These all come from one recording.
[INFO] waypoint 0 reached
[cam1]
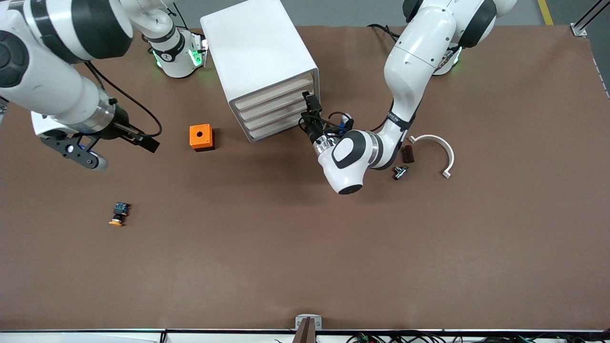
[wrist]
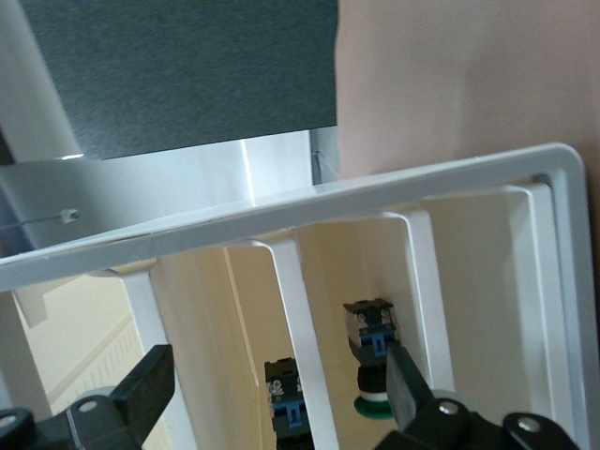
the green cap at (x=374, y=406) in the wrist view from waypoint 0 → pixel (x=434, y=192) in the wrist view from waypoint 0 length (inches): 6.5
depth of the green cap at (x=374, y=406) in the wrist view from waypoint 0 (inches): 10.0
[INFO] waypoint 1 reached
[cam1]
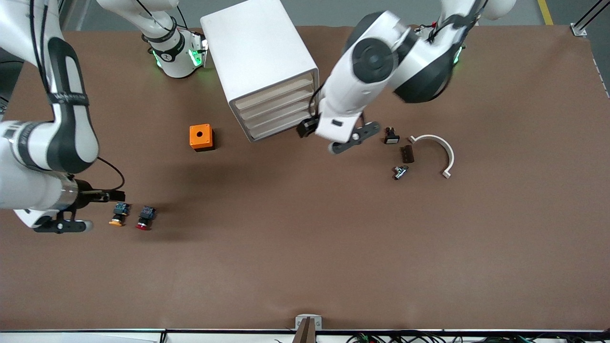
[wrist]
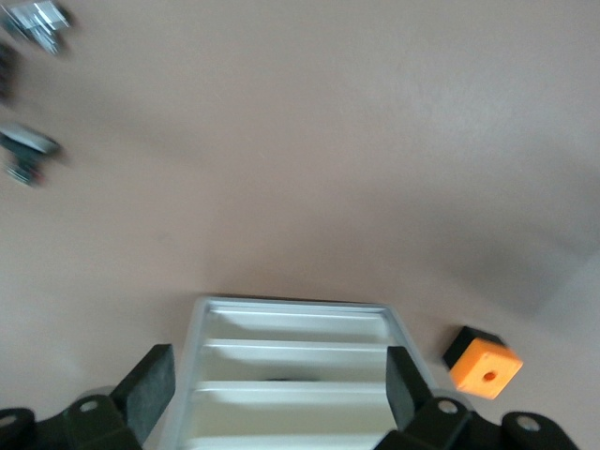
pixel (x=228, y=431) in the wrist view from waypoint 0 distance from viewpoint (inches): 9.9
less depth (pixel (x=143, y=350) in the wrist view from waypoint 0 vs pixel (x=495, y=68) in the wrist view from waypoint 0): pixel (x=143, y=350) in the wrist view from waypoint 0
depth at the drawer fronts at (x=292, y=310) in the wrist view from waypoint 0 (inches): 6.7
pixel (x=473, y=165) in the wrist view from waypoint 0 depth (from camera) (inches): 6.7
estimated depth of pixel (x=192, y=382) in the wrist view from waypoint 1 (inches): 14.9
